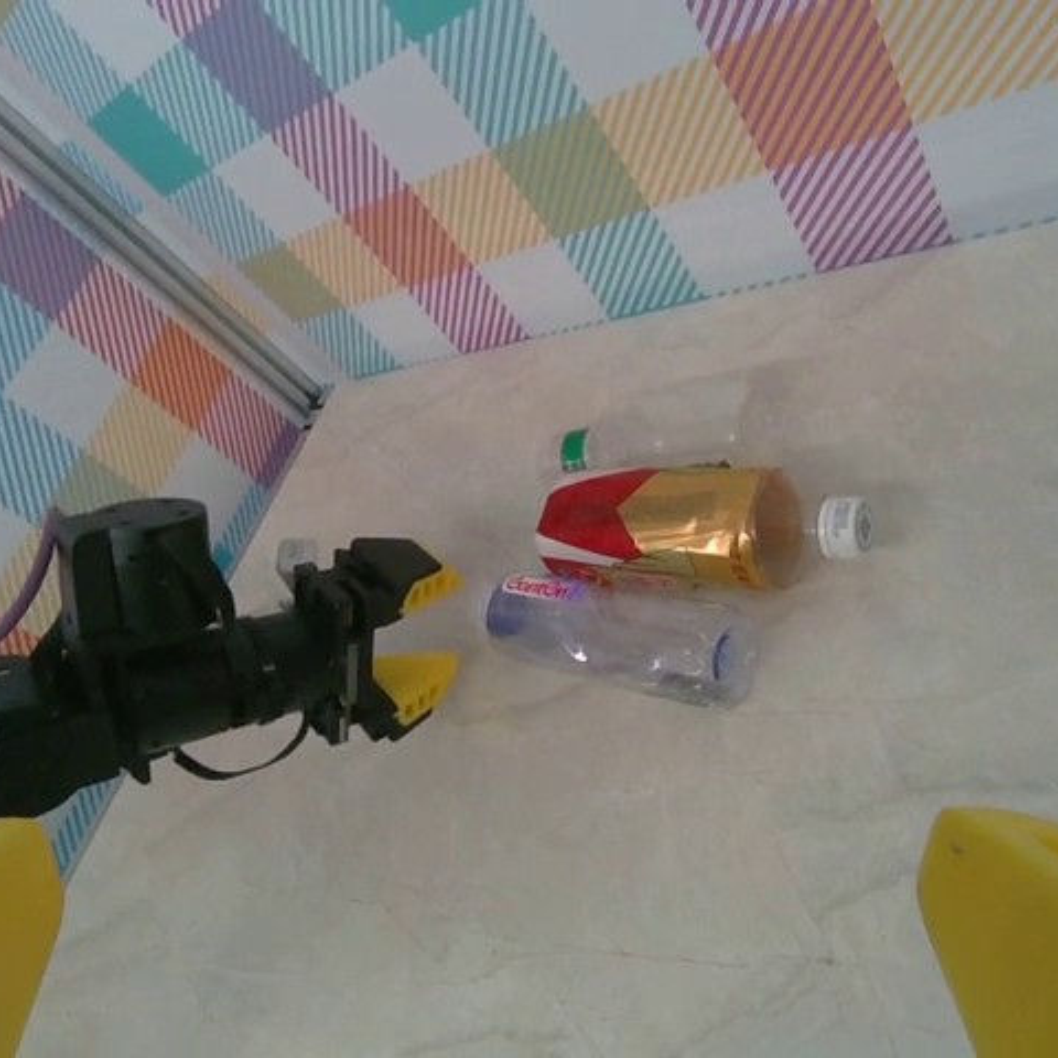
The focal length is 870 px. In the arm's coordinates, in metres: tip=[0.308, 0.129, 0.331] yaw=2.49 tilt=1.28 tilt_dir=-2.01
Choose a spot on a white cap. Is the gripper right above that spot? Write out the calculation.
White cap: pixel (843, 519)
Spot straight below the gripper: below the image
Gap right in the image: about 0.026 m
Gap up in the image: about 0.251 m
Image right, in the arm's axes = (cos(yaw), sin(yaw)) = (cos(2.49), sin(2.49)) = (-0.795, 0.606)
Image up, in the arm's axes = (-sin(yaw), cos(yaw)) = (-0.606, -0.795)
Move = gap right * image right + gap up * image up = 0.026 * (-0.795, 0.606) + 0.251 * (-0.606, -0.795) = (-0.173, -0.184) m
Goal = tip + move = (0.308, 0.129) + (-0.173, -0.184) = (0.135, -0.055) m
Length of the move = sqrt((-0.173)^2 + (-0.184)^2) = 0.253 m
Lined up (within 0.02 m)? 0.253 >= 0.02, so no
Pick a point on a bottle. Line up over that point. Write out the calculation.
Bottle: pixel (651, 644)
Spot straight below the gripper: below the image
Gap right in the image: about -0.082 m
Gap up in the image: about 0.227 m
Image right, in the arm's axes = (cos(yaw), sin(yaw)) = (cos(2.49), sin(2.49)) = (-0.795, 0.606)
Image up, in the arm's axes = (-sin(yaw), cos(yaw)) = (-0.606, -0.795)
Move = gap right * image right + gap up * image up = -0.082 * (-0.795, 0.606) + 0.227 * (-0.606, -0.795) = (-0.072, -0.230) m
Goal = tip + move = (0.308, 0.129) + (-0.072, -0.230) = (0.236, -0.101) m
Length of the move = sqrt((-0.072)^2 + (-0.230)^2) = 0.241 m
Lined up before the move (within 0.02 m)? 0.241 >= 0.02, so no
